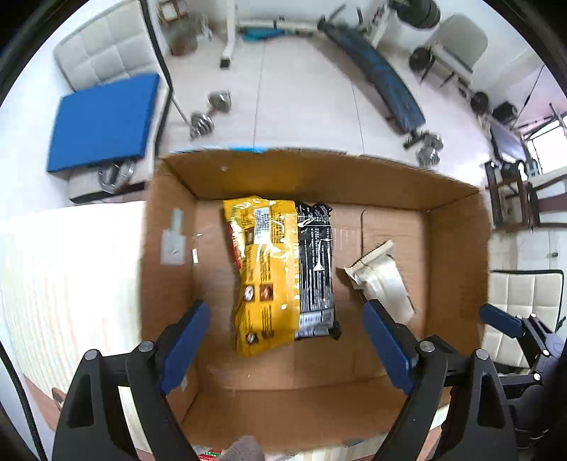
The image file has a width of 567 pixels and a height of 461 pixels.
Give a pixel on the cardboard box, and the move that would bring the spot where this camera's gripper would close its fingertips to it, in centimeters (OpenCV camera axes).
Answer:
(456, 227), offset (21.5, -5.3, 7.8)

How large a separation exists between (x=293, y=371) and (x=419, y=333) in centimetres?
19.0

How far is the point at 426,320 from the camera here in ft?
0.829

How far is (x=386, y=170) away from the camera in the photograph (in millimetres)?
171

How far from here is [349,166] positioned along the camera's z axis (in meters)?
0.172

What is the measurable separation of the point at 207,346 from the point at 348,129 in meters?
1.195

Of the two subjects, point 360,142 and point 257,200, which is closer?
point 257,200

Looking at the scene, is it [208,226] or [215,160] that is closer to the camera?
[215,160]

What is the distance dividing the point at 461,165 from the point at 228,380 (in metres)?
1.840

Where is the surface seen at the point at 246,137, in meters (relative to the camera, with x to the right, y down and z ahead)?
(-0.194, -0.525, 0.991)

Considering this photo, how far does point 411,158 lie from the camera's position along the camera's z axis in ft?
3.573

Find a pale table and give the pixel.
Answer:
[66,281]

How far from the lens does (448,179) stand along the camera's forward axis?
16.8 cm

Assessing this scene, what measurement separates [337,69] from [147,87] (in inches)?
47.81

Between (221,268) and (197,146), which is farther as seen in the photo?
(197,146)

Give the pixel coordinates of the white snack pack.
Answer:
(381,281)

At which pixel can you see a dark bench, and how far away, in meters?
(379, 78), 0.932 meters

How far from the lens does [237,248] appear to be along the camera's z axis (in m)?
0.222

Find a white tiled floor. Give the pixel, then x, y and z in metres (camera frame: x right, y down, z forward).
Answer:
[301,95], at (0.093, -0.837, 1.042)

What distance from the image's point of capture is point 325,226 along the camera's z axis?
23.6 cm

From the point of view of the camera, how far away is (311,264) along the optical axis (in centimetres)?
22.8

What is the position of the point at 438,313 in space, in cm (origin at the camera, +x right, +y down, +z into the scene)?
(21.1, 9.9, 23.2)
